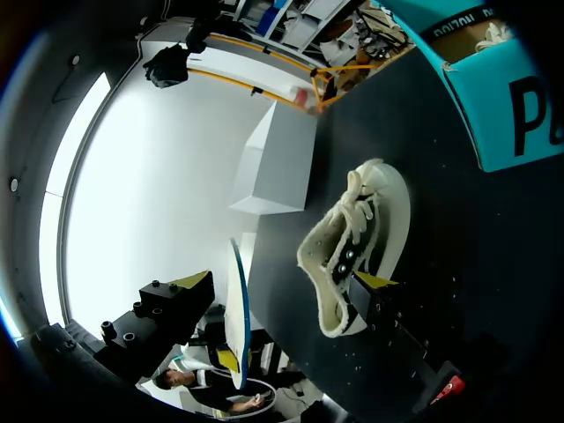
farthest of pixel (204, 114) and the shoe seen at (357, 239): pixel (204, 114)
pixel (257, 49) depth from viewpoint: 4.4 ft
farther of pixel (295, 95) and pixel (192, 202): pixel (295, 95)
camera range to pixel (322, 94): 6.3 ft
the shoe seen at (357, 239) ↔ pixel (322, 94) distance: 7.4 ft
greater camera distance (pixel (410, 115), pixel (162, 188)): pixel (162, 188)
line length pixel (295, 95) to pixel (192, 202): 5.6 ft
